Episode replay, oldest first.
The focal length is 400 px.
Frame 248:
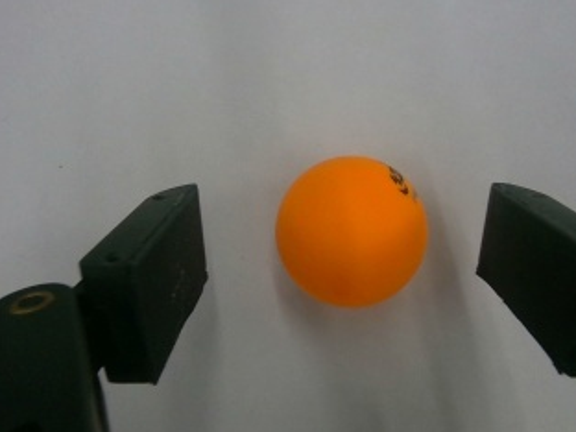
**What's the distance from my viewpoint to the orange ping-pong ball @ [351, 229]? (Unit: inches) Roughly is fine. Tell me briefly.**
That's 4 in.

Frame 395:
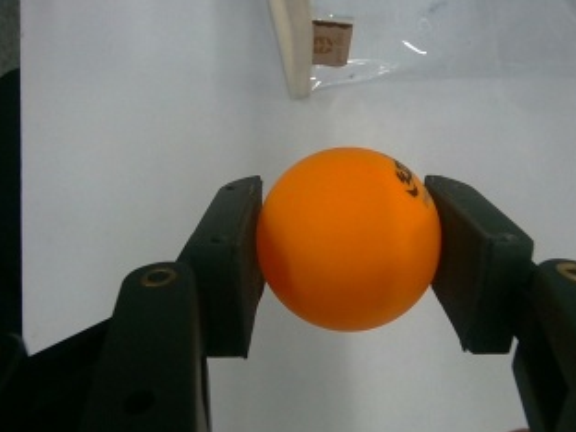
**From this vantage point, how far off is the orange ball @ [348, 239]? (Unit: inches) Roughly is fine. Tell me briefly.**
About 3 in from the camera.

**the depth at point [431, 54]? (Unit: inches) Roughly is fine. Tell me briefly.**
Maybe 9 in.

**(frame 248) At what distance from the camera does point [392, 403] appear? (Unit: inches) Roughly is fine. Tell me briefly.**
5 in from the camera.

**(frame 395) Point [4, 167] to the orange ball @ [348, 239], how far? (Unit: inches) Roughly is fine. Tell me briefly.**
Estimated: 15 in.

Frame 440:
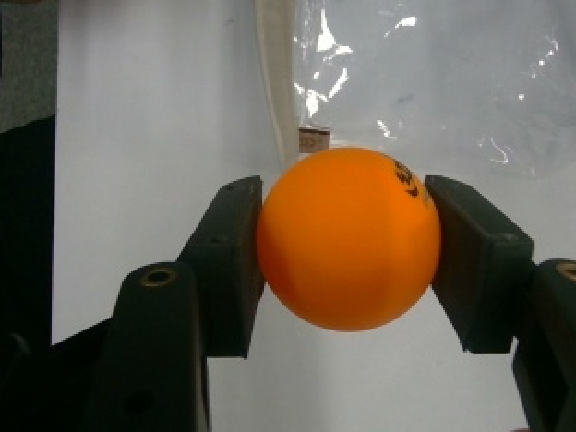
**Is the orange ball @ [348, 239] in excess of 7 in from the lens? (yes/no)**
no

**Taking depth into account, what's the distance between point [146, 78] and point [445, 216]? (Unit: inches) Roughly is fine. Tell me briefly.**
Close to 11 in.

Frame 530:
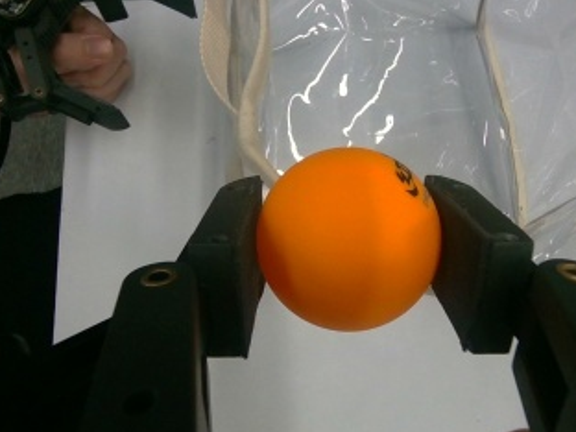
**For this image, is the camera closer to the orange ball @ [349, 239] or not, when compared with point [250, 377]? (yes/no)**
yes

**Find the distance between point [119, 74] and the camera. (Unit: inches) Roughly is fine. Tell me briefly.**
About 14 in.

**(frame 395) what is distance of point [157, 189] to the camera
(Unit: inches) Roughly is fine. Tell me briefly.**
Its depth is about 9 in.

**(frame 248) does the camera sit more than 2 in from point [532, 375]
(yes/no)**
yes

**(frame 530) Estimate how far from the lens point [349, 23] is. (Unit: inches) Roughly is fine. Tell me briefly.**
15 in from the camera.

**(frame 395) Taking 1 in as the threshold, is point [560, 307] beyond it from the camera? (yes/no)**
yes

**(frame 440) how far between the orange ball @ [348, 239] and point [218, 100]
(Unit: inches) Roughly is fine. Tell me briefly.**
About 9 in, straight-line.

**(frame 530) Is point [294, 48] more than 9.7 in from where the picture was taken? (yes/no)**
yes

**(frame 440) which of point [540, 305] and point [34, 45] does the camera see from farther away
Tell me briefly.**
Point [34, 45] lies farther out.

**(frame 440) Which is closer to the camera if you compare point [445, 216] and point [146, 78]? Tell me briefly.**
Pretty sure it's point [445, 216].

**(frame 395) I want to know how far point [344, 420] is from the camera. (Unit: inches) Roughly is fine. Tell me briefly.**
Close to 8 in.

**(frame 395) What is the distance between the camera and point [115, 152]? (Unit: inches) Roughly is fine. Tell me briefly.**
9 in from the camera.

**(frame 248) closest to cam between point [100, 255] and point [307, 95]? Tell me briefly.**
Point [100, 255].

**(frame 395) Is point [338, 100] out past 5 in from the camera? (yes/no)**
yes

